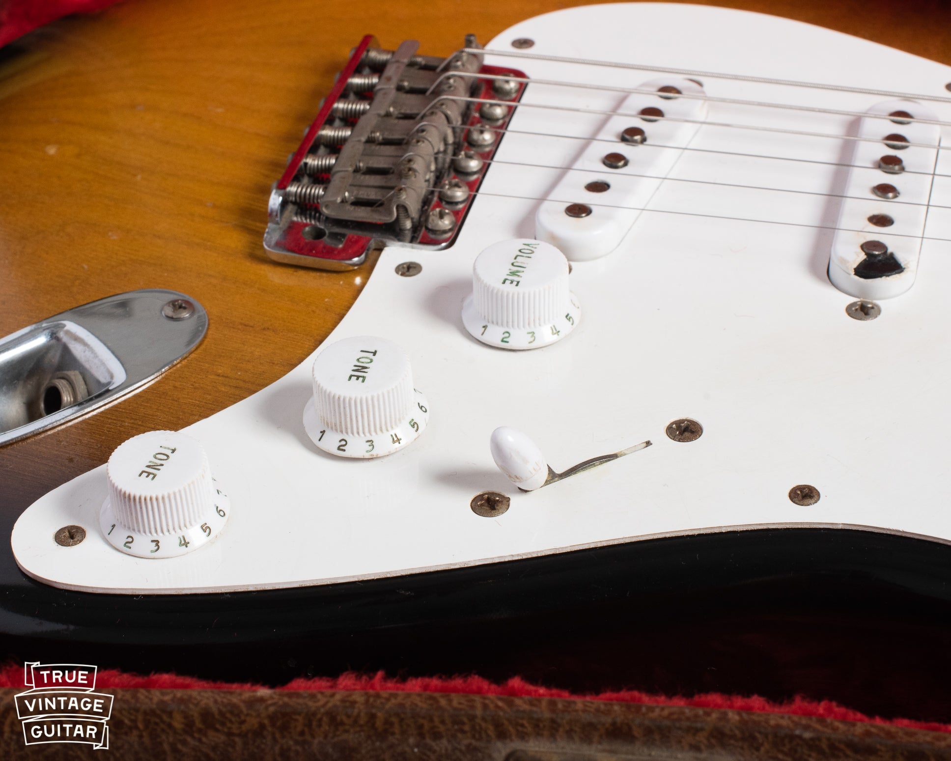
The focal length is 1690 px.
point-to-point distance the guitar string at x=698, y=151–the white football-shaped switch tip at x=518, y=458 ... 11.8cm
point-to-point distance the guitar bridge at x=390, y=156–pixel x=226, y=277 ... 4.6cm
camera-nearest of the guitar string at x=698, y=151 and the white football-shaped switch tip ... the white football-shaped switch tip
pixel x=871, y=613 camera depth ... 30.7cm
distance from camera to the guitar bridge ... 38.2cm
